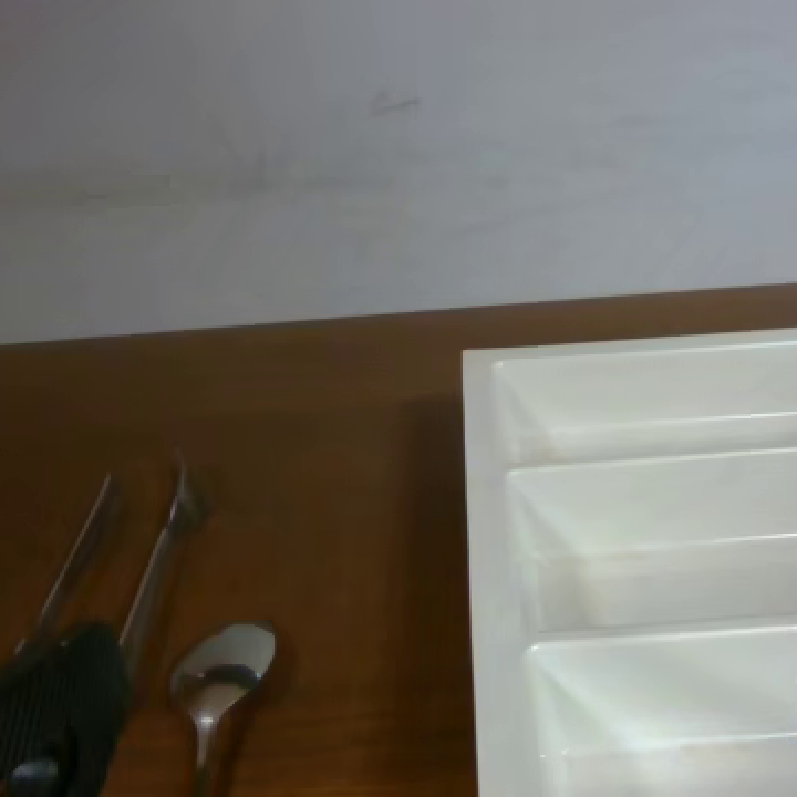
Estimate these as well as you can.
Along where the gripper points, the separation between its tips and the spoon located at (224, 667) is 15 cm.
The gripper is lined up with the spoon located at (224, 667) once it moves 10 cm left and 16 cm down.
